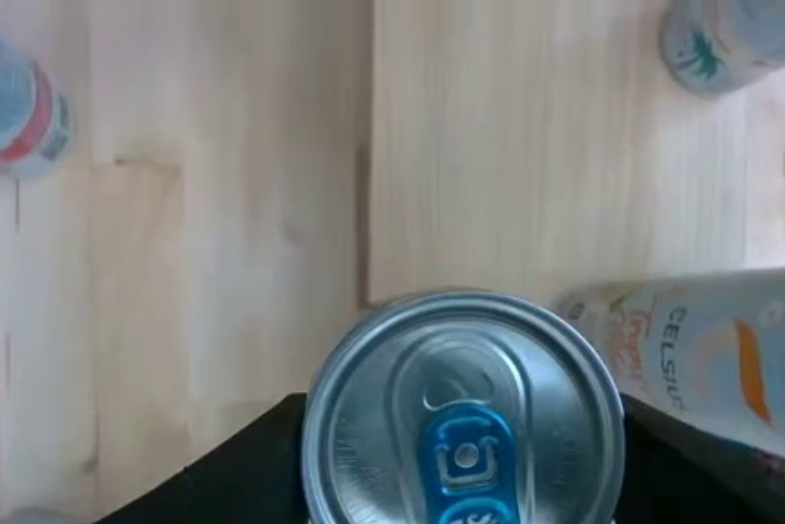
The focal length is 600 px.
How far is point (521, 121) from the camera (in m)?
0.287
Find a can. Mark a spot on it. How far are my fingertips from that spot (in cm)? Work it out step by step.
Where the fingertips would meet: pixel (472, 425), depth ≈ 10.9 cm
Can: pixel (464, 439), depth ≈ 9.2 cm
Ahead = object depth - fingertip depth = 9.2 - 10.9 = -1.7 cm
Right of the fingertips ≈ -0.3 cm
Down from the fingertips ≈ -0.1 cm
Straight-line distance = √(ahead² + right² + down²) = √((-1.7)² + (-0.3)² + (-0.1)²) = 1.7 cm
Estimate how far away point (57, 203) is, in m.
0.292
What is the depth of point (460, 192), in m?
0.282
